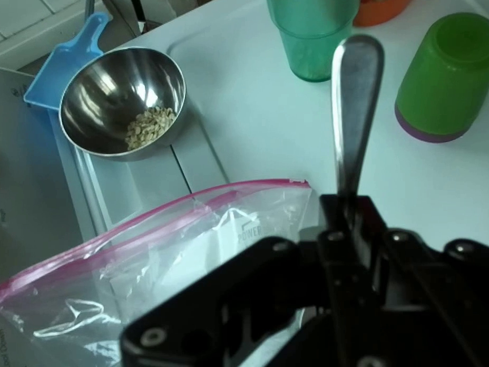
1. In the real world, how wide is the green cup located at <449, 76>? Reply in plain English.
That'd be about 6.6 cm.
2. How far does the green cup located at <449, 76> extend at its longest? Reply in plain English.
It measures roughly 11.5 cm.
3. How far is the green cup located at <449, 76> from where the picture was taken? Reply in plain English.
I'd estimate 29.8 cm.
